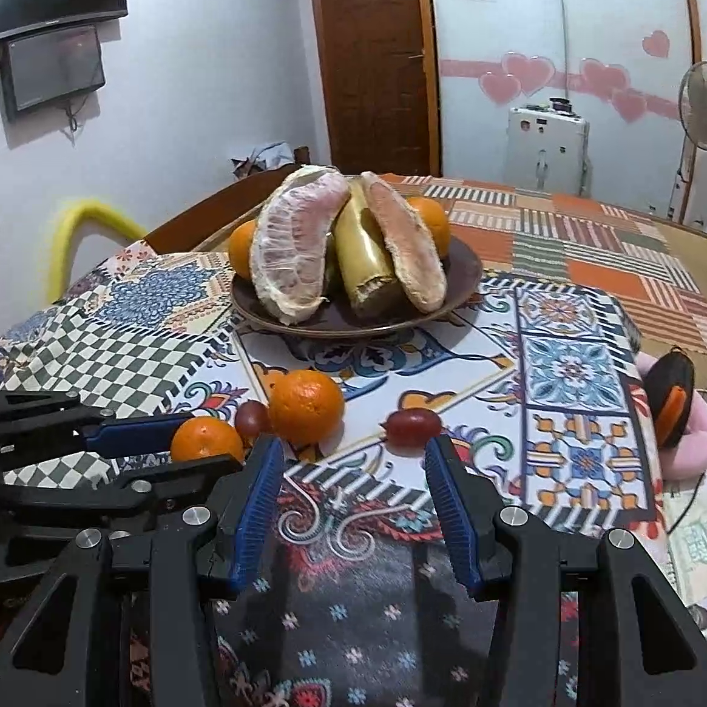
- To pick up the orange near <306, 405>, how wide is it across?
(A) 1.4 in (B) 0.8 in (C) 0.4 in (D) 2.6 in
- A
